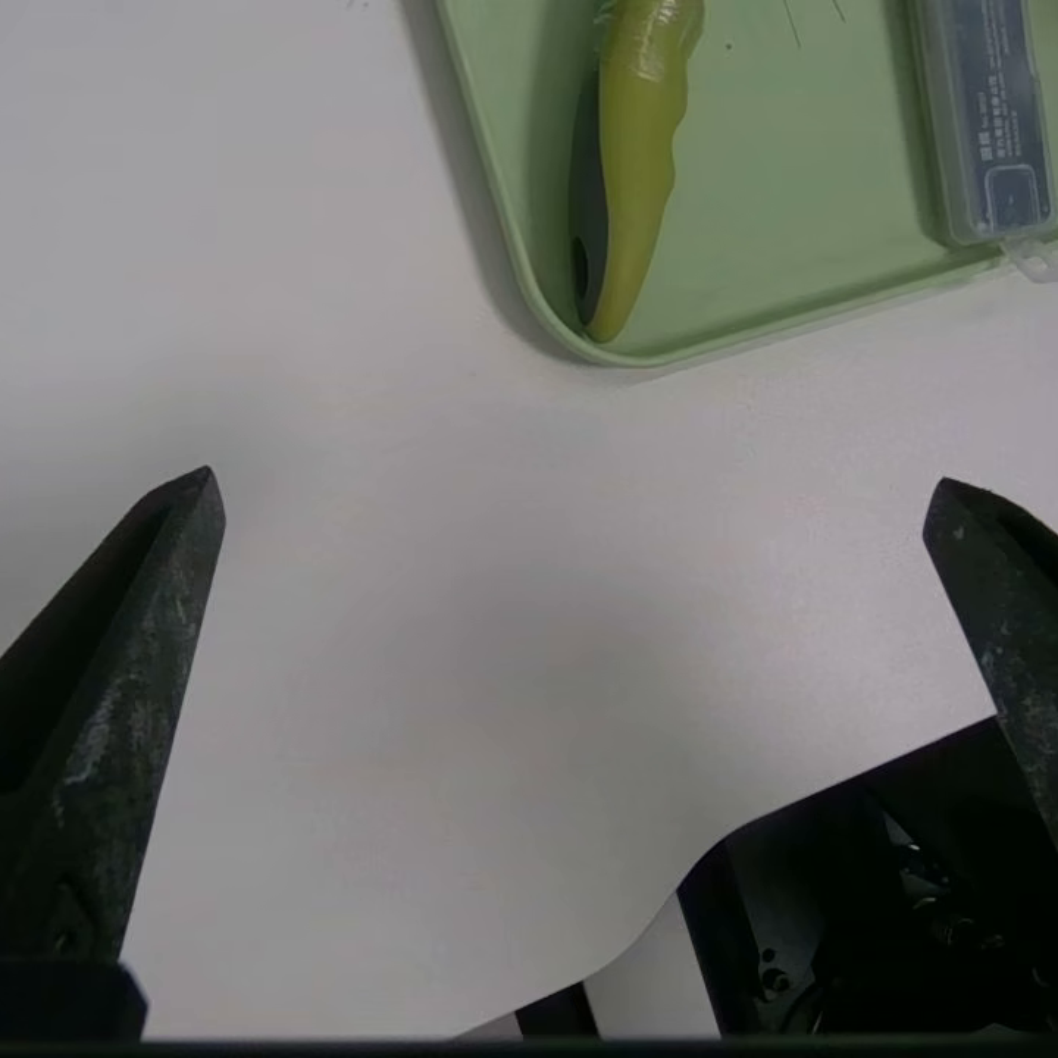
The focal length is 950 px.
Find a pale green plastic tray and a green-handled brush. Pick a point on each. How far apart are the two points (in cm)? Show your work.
Pale green plastic tray: at (797, 244), depth ≈ 29.1 cm
Green-handled brush: at (634, 105), depth ≈ 24.8 cm
Offset in the image plane ≈ 6.1 cm
Depth offset = 29.1 - 24.8 = 4.3 cm
Straight-line distance = sqrt(offset in the image plane^2 + depth offset^2) = sqrt(6.1^2 + 4.3^2) = 7.5 cm
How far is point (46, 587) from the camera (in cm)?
24.3
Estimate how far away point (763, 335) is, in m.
0.291
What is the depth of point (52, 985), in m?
0.060
